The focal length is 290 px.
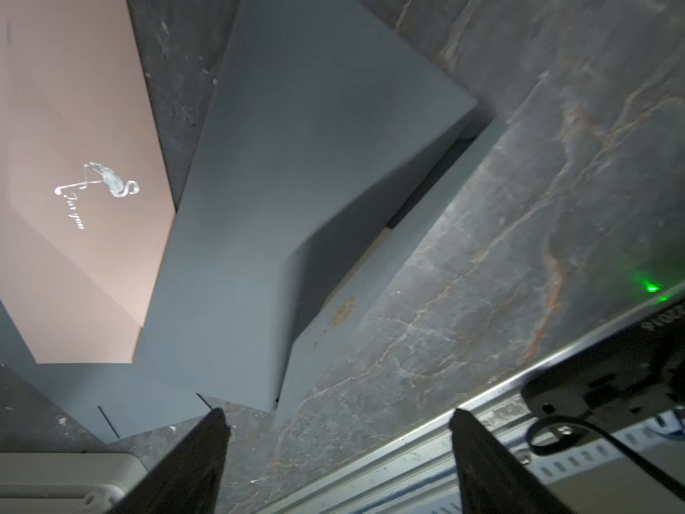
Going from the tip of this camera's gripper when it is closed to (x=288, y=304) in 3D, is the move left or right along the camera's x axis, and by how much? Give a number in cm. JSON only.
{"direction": "left", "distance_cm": 3.3}

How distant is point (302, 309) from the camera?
0.171 metres

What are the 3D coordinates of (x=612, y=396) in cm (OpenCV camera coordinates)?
(16.7, 8.0, 17.7)

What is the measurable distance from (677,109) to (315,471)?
315mm

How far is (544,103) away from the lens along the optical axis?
11.9 cm

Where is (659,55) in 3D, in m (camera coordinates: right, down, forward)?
(0.121, -0.072, 0.110)

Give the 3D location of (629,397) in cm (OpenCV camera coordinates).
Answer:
(17.7, 8.1, 17.6)

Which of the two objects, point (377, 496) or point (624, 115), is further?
point (377, 496)

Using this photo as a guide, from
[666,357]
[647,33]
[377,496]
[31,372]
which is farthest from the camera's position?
[377,496]

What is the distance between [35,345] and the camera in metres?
0.189

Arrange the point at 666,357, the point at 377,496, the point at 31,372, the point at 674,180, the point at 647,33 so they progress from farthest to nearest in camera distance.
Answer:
the point at 377,496, the point at 31,372, the point at 666,357, the point at 674,180, the point at 647,33

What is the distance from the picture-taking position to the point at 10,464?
0.251m

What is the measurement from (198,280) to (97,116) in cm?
8.3

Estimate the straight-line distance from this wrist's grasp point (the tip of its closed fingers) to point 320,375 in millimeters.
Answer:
106

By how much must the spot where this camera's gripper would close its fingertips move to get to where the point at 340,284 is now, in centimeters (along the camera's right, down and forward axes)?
(-0.3, -3.6, 6.7)

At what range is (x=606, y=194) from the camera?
0.134m

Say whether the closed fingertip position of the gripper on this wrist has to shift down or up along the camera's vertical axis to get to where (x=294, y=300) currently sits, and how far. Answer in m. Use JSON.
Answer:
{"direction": "up", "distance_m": 0.027}

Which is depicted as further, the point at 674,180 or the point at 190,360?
the point at 190,360

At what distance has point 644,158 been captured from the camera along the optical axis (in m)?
0.127

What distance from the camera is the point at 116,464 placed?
0.806ft

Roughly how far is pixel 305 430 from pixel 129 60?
0.236 meters

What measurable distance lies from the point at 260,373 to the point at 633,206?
0.742 feet

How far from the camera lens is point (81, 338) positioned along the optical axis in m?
0.183

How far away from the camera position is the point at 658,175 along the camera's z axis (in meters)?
0.130

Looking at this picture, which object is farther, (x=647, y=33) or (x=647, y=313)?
(x=647, y=313)

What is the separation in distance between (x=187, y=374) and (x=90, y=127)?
148 millimetres
